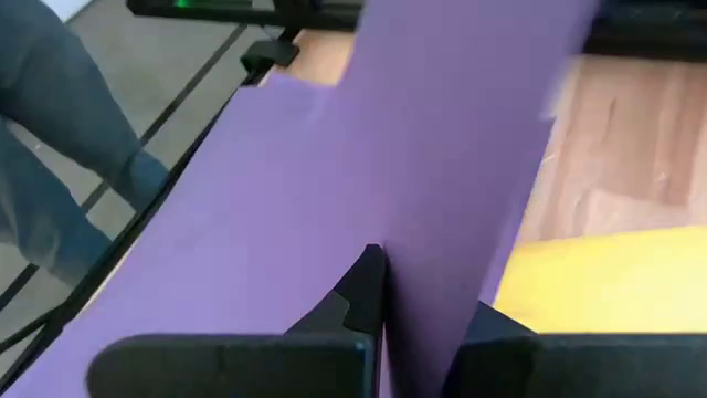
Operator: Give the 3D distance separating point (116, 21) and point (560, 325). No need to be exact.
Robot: 2970 mm
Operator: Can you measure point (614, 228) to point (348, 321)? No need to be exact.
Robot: 187 mm
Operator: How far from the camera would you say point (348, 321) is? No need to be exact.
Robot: 62 mm
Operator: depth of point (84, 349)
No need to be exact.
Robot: 223 mm
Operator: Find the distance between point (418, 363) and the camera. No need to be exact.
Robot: 74 mm
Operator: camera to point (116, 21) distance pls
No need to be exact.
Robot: 2313 mm
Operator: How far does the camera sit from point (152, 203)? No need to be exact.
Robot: 276 mm
